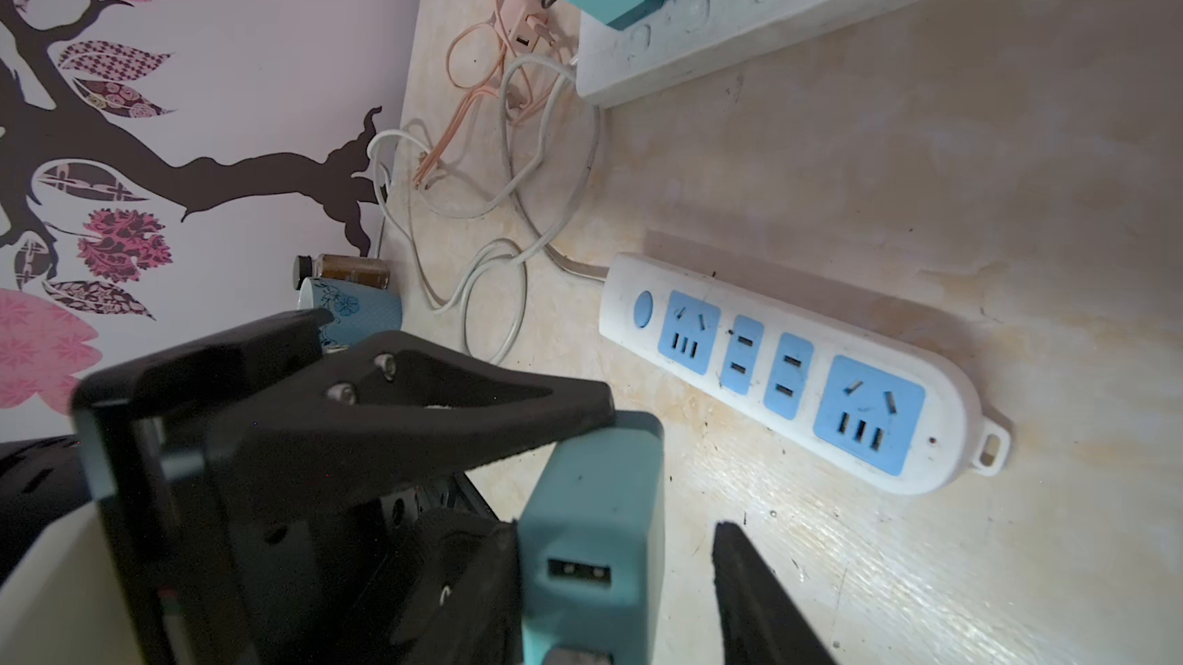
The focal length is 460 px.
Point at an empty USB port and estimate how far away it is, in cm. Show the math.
Location: (579, 571)
Endpoints: (547, 568), (611, 576)
Apparent size = sqrt((611 - 547)^2 + (576 - 568)^2) = 64 px
Real size: about 1.2 cm
Depth = focal length * real size / apparent size = 460 * 1.2 / 64 = 8.6 cm
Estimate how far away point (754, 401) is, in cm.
21.4
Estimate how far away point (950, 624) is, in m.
0.181
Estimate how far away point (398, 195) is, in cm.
64.5
